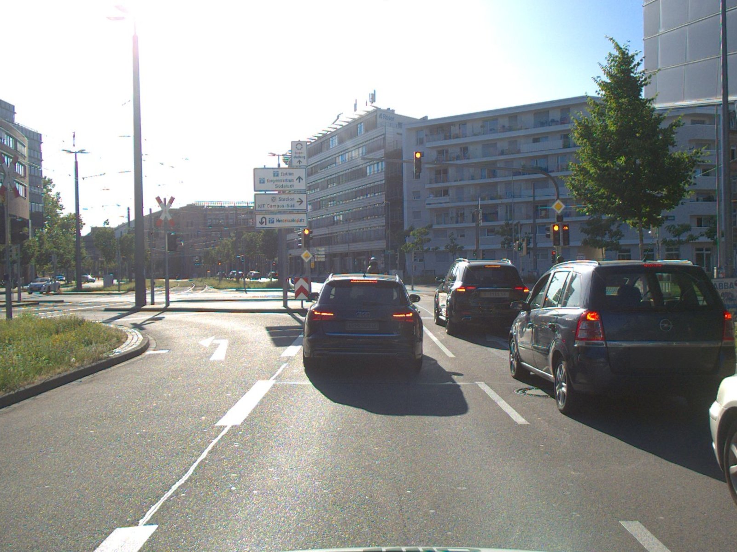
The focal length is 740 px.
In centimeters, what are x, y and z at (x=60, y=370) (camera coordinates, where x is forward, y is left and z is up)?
(1126, 463, -136)

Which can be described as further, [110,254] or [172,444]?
[110,254]

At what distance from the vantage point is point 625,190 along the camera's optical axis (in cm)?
1942

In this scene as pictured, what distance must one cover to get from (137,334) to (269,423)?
37.3 feet

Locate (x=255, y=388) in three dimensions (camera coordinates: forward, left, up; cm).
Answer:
(974, 147, -139)

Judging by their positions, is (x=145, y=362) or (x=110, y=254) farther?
(x=110, y=254)

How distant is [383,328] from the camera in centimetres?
1046

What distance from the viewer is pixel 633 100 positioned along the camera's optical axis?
20.2 m

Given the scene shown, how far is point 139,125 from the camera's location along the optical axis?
3309 centimetres

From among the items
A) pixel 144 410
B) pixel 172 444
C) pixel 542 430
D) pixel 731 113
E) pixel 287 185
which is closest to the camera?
pixel 172 444

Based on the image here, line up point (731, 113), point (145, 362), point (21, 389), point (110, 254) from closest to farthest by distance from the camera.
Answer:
point (21, 389) → point (145, 362) → point (731, 113) → point (110, 254)

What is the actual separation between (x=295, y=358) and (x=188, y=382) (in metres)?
2.55

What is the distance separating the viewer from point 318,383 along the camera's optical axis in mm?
9997

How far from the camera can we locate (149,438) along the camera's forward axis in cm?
678

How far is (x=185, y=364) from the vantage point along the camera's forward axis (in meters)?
12.7

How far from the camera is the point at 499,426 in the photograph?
724cm

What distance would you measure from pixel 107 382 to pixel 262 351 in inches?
147

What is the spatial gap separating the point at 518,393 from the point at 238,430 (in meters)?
3.79

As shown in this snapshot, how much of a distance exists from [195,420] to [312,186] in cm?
2082

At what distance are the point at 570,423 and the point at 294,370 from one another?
16.0 ft

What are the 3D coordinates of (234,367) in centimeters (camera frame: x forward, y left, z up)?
(1188, 213, -139)

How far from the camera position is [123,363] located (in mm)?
13286

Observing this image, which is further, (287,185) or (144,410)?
(287,185)
